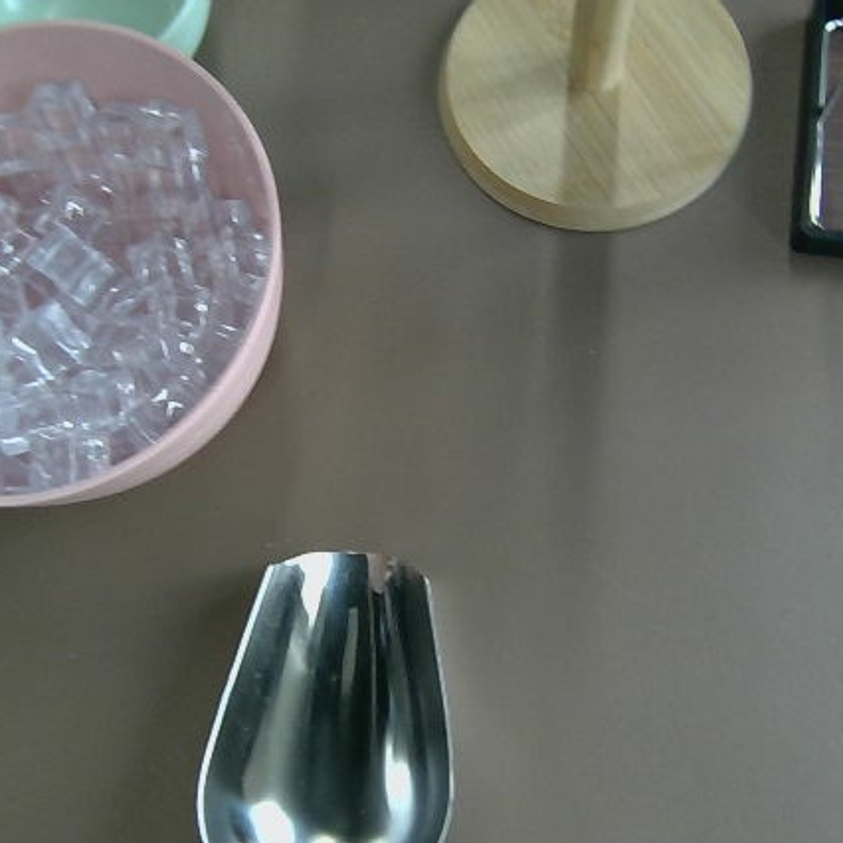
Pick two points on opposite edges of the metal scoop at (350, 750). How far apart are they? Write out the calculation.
Actual span ≈ 9.6 cm
Edges: (206, 750), (450, 750)
Span in the image = 450 - 206 = 244 px
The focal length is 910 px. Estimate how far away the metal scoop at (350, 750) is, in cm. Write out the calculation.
Distance = focal length · actual span / span in the image = 910 · 9.6 / 244 = 35.8 cm
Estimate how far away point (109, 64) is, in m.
0.391
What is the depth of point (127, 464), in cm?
32.7
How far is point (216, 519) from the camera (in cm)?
41.9
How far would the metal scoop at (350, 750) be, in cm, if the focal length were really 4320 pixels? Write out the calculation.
Distance = focal length · actual span / span in the image = 4320 · 9.6 / 244 = 170.0 cm
